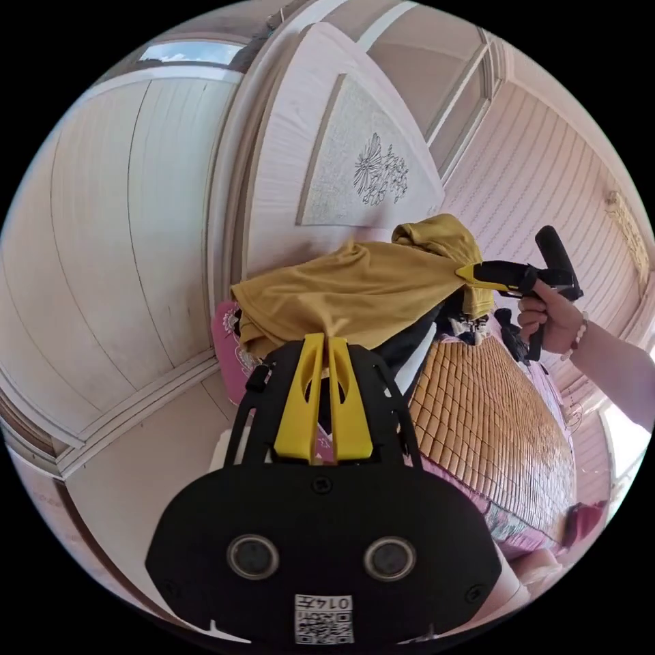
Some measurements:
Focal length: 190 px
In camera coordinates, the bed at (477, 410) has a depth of 327 millimetres.
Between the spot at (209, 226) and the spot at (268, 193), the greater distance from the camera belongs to the spot at (209, 226).
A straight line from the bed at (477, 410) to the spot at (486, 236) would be 1588 millimetres long.
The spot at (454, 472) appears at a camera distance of 218 millimetres.
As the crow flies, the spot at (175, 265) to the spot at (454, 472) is 671 millimetres.
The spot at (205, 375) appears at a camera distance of 641 millimetres.
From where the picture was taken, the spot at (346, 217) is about 446 millimetres away.
